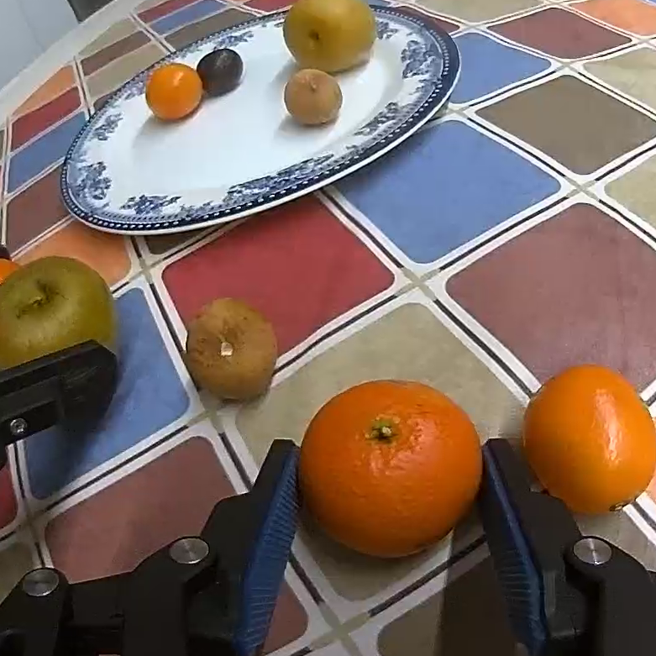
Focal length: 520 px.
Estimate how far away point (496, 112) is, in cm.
22.1
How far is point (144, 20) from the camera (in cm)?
42.7
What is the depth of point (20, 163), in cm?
28.3
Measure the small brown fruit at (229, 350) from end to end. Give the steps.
Real size: about 2.7 cm
Endpoints: (218, 395), (242, 303)
Apparent size = sqrt((242 - 218)^2 + (395 - 303)^2) = 95 px
